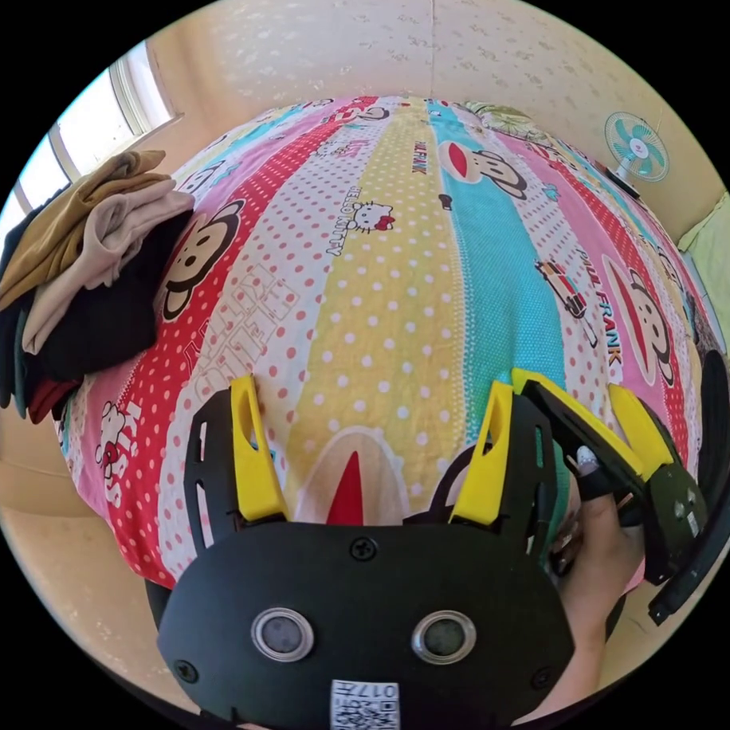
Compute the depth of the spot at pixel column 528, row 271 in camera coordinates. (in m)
0.159 m from the camera.
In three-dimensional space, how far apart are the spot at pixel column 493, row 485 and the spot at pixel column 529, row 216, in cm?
I get 31.1 cm.
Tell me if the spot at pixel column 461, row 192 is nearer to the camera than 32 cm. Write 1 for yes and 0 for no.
1
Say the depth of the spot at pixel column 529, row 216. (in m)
Its depth is about 0.198 m.
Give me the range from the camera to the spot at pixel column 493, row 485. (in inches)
Depth: 2.4 in.
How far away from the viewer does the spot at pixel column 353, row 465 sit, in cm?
Looks like 11.0 cm.
